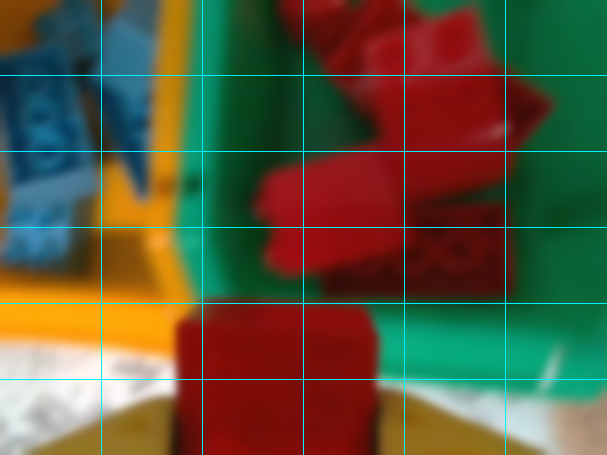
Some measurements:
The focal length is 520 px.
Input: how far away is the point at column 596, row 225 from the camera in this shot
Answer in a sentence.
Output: It's roughly 0.14 metres from the lens.
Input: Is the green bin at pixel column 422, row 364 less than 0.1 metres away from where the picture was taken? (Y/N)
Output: N
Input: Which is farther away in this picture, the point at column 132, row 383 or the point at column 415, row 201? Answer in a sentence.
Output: The point at column 132, row 383 is further away.
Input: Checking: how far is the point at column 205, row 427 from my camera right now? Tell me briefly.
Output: 0.08 metres from the camera.
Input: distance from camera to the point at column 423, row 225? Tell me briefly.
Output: 0.18 metres from the camera.
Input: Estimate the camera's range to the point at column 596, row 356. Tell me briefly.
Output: Roughly 0.15 metres from the viewpoint.
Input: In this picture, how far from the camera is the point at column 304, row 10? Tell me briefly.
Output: Looks like 0.19 metres.
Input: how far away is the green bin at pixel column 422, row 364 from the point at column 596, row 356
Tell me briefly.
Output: Best guess: 0.05 metres.
